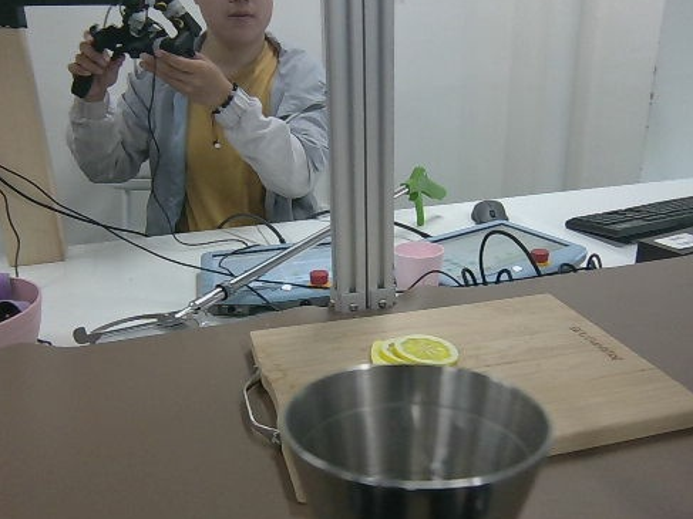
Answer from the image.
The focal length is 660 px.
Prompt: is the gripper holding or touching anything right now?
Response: no gripper fingers can be clearly seen at the edge of the view, so i can't see it holding anything.

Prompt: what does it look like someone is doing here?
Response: it looks like a robot setup for a kitchen task, maybe making a lemon drink, but the exact step isn't clear.

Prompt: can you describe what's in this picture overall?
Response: a wooden cutting board with some lemon slices sits on a brown surface, with a shiny metal cup in front of it. behind it there's a white table with a keyboard, a mouse, tablet-like controllers with red buttons and a lot of black cables. a person in a yellow shirt and a light jacket is at the back holding up a black device, and a metal post stands in the middle.

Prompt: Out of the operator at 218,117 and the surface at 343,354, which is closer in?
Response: surface at 343,354

